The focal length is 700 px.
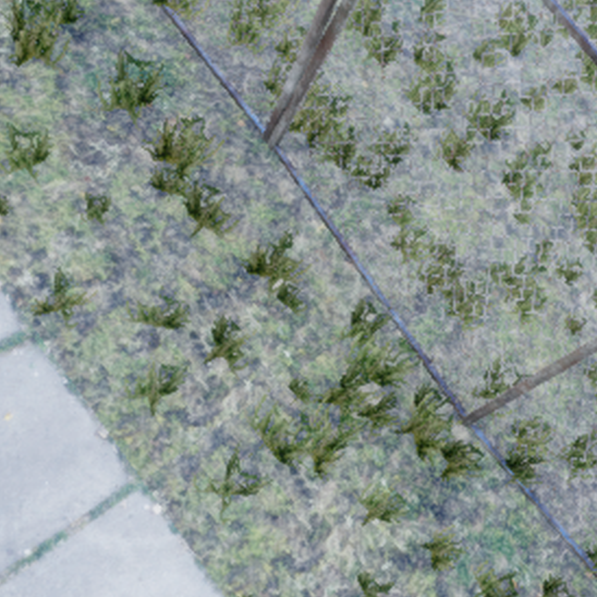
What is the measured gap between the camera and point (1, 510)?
3.77m

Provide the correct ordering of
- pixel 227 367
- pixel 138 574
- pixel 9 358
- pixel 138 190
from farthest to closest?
pixel 138 190
pixel 227 367
pixel 9 358
pixel 138 574

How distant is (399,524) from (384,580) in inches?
13.0

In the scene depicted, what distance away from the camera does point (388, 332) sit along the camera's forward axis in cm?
488

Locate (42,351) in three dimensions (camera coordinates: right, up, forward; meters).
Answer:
(-1.30, -0.26, 4.13)

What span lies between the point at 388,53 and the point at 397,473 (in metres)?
3.53

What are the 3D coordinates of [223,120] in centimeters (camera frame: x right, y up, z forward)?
(-50, 130, 517)

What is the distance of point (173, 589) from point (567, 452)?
9.23ft

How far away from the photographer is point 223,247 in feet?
15.6

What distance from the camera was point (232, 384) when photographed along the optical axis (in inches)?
172

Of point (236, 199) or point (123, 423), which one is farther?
point (236, 199)

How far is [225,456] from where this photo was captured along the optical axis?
4.19 metres

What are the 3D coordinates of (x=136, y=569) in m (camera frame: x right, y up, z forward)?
(-0.75, -1.33, 3.83)

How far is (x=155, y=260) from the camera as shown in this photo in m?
4.55

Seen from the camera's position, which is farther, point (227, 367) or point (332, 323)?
point (332, 323)

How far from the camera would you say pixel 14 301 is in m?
4.19

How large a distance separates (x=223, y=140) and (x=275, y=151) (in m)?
0.57

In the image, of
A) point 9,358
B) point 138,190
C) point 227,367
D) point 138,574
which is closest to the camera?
point 138,574

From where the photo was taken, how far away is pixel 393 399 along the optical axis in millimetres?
4670

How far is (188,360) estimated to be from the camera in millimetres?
4352

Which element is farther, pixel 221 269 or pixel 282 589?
pixel 221 269

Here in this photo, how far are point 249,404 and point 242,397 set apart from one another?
55mm

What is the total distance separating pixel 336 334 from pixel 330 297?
0.27 metres
